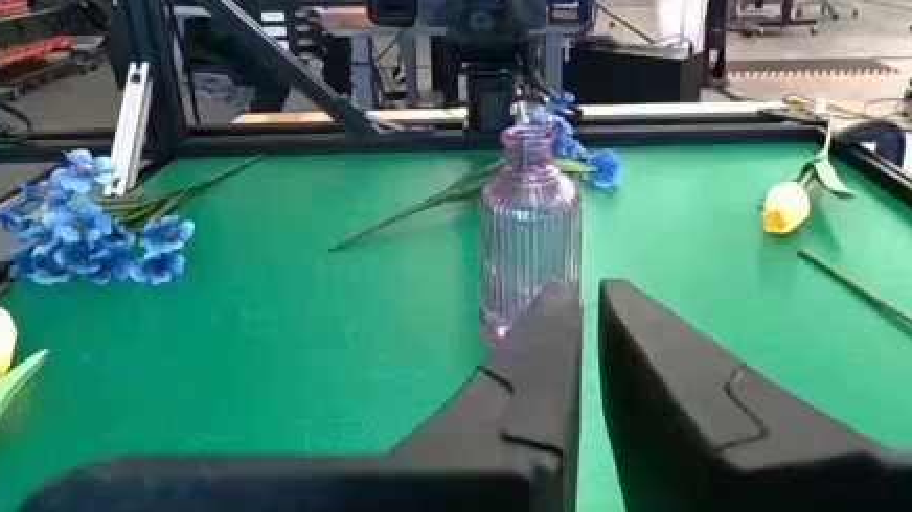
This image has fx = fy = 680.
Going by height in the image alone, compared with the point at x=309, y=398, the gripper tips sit higher.
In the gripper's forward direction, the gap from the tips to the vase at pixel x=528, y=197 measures 0.257 m.
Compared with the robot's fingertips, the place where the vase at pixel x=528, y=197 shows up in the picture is higher.
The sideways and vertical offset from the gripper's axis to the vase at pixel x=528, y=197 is 0.003 m left and 0.071 m down.
